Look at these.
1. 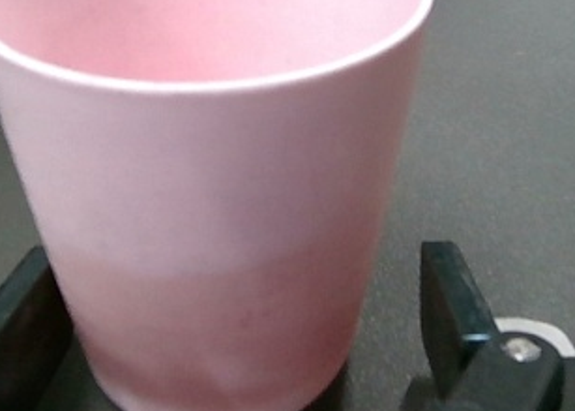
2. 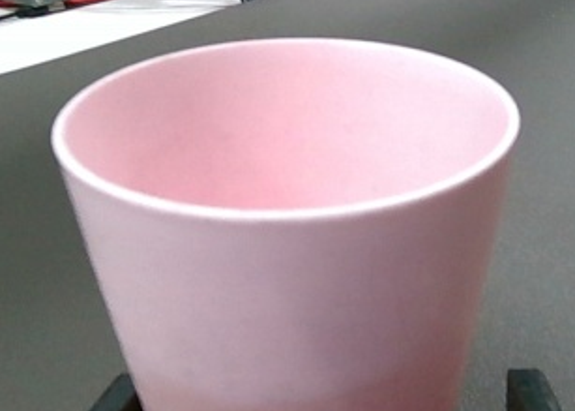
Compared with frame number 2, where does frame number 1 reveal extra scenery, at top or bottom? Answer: bottom
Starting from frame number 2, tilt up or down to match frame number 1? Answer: down
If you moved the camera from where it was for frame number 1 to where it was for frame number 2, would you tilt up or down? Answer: up
